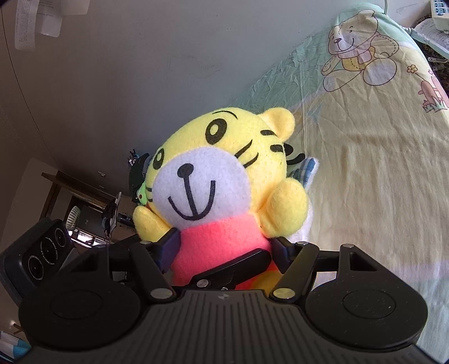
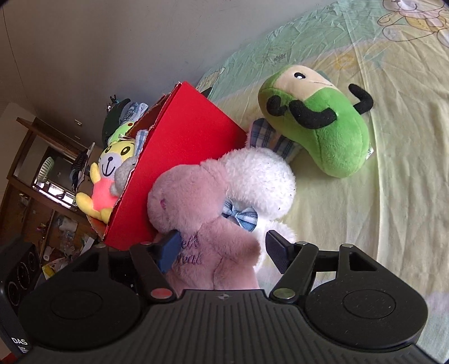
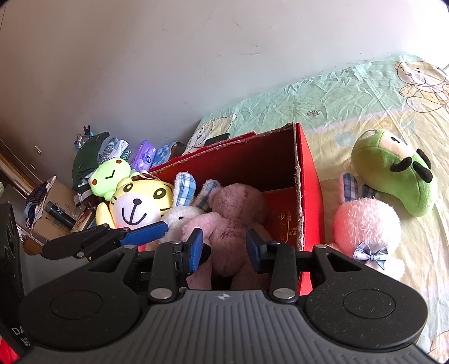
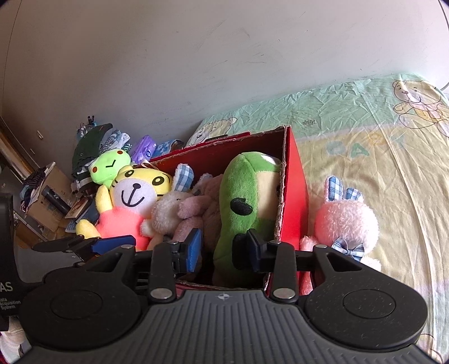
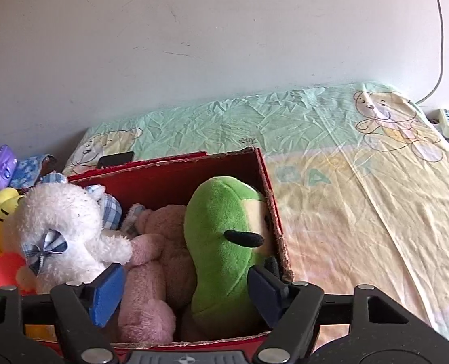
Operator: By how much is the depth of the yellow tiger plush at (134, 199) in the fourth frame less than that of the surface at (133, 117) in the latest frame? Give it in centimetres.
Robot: 39.6 cm
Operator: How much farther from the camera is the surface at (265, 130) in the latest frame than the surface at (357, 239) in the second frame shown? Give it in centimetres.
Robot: 42.5 cm
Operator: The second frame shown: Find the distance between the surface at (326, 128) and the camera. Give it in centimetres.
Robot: 13.8 cm
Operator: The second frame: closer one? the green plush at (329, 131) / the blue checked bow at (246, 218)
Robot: The green plush
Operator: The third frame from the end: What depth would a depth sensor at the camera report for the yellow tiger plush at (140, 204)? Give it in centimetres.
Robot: 26.7 cm
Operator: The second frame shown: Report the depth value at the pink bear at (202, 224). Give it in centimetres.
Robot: 14.8 cm
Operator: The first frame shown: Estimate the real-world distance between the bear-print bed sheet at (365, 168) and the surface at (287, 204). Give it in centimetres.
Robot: 16.7 cm
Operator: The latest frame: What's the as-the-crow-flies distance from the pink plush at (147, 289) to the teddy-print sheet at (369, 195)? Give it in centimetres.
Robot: 33.2 cm
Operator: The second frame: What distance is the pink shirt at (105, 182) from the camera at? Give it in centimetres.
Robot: 34.7 cm
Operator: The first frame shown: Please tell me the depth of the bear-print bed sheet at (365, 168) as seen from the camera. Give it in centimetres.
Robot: 20.8 cm
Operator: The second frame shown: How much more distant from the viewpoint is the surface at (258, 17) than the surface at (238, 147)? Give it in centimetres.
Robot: 16.1 cm
